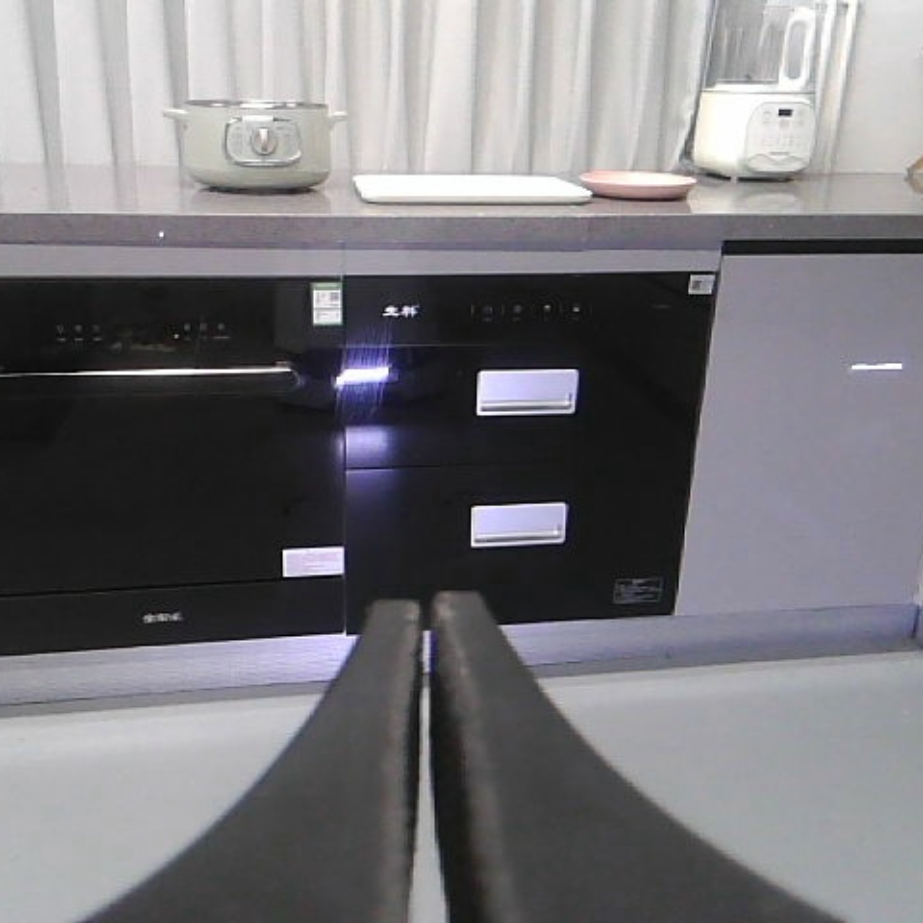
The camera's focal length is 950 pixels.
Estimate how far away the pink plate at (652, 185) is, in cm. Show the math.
True size ≈ 17.7 cm
Opposite edges: (585, 185), (693, 185)
Size in the image = 693 - 585 = 108 px
Distance from the camera = focal length * true size / size in the image = 950 * 17.7 / 108 = 155.7 cm
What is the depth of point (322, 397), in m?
1.464
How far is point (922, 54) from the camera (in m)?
2.046
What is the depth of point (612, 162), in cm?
205.3
